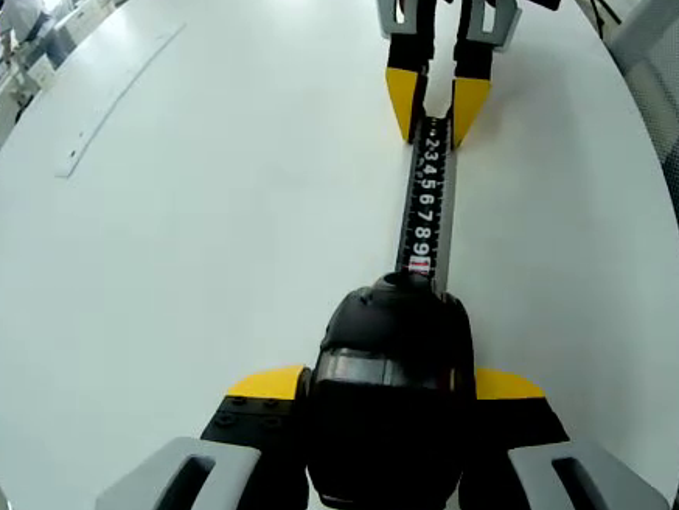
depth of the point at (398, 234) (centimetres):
18.9
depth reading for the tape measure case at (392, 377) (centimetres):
7.2
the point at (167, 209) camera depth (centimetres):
23.2
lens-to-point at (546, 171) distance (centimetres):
18.5
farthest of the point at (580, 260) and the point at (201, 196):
point at (201, 196)
